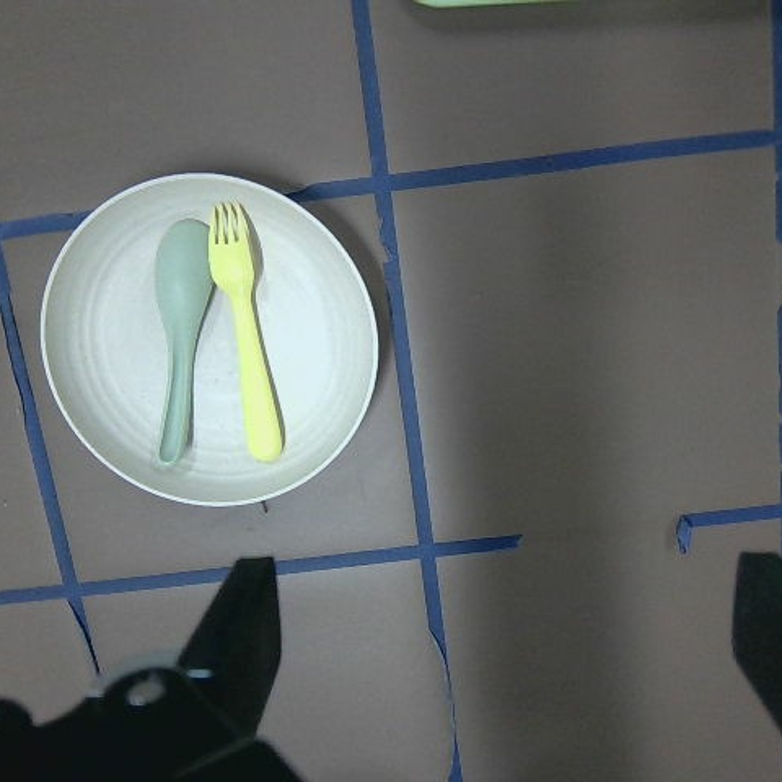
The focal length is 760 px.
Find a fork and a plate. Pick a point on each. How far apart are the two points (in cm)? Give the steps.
Fork: pixel (232, 267), depth ~ 45.0 cm
Plate: pixel (105, 354), depth ~ 47.2 cm
Offset across the image ~ 9.9 cm
Depth offset = 47.2 - 45.0 = 2.2 cm
Total distance = sqrt(offset across the image**2 + depth offset**2) = sqrt(9.9**2 + 2.2**2) = 10.1 cm
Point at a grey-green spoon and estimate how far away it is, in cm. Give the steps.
Location: (184, 285)
Edge pixels: (184, 220), (184, 452)
Size in the image = 452 - 220 = 232 px
Physical size ~ 14.5 cm
Depth = focal length * physical size / size in the image = 760 * 14.5 / 232 = 47.5 cm
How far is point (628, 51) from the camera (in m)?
0.438
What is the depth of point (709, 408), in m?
0.484
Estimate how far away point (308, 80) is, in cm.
44.2
